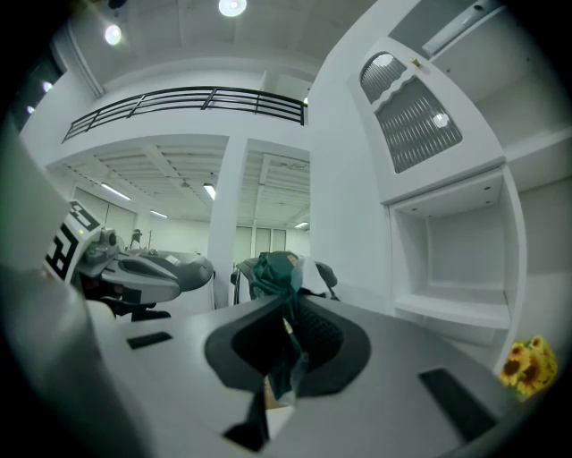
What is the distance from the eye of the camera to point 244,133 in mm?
1347

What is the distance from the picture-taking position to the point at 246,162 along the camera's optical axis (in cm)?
209.4

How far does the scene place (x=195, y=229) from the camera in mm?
4453

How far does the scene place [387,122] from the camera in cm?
27.6

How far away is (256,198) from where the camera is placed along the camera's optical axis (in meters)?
3.42

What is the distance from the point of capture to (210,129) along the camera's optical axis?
1.24 meters

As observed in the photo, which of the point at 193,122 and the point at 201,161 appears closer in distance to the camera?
the point at 193,122

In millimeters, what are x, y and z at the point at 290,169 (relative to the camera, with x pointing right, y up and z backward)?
(14, 1088, -2369)

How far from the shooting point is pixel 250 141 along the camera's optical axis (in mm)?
1404

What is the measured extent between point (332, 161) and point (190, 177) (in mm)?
2902

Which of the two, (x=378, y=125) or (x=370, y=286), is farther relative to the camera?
(x=370, y=286)

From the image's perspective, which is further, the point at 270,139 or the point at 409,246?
the point at 270,139

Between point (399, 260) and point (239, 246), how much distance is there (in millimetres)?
5445

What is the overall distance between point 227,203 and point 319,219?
0.88 metres

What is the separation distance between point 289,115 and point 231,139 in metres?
1.17

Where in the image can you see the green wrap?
(275, 273)

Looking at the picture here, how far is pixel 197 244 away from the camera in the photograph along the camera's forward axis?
14.491 feet

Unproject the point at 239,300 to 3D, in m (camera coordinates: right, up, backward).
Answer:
(-0.258, -0.376, -0.635)
